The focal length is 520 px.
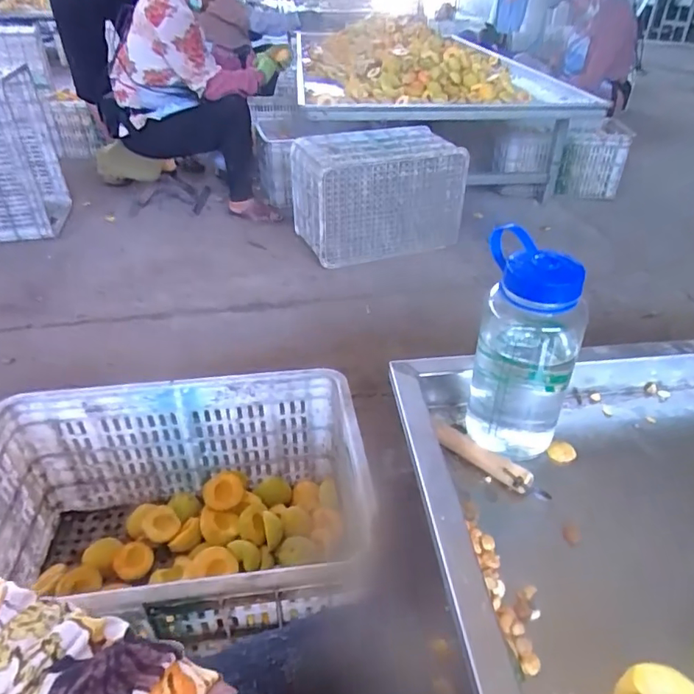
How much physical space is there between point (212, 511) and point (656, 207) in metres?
1.779

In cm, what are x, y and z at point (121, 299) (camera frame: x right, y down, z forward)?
(-68.2, -14.5, 158.4)

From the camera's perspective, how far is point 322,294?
159.2 cm

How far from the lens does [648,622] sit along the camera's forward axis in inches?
16.40

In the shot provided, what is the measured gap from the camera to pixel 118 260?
182.2 centimetres

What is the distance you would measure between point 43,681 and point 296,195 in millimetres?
1605

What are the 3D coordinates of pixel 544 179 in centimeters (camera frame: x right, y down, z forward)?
(78.2, -66.3, 203.0)

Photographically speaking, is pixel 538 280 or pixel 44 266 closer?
pixel 538 280

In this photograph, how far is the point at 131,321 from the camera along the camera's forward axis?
4.701ft

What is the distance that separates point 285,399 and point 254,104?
1.873m

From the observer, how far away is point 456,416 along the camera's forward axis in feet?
1.941

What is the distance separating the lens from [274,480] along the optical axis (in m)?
0.954

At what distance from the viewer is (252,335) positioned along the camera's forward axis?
1469 mm

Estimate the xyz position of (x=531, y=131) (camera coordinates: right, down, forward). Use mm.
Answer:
(724, -845, 2002)

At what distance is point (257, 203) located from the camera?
1.966m

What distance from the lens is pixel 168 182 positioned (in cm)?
207.3

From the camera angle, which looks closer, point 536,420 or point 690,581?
point 690,581

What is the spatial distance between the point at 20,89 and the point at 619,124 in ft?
8.088

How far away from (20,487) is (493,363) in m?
0.745

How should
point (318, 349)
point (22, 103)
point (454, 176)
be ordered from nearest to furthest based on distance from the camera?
point (318, 349), point (454, 176), point (22, 103)

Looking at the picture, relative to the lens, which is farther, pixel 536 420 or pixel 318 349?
pixel 318 349

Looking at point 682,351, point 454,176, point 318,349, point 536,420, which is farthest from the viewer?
point 454,176

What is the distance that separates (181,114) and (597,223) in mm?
1495
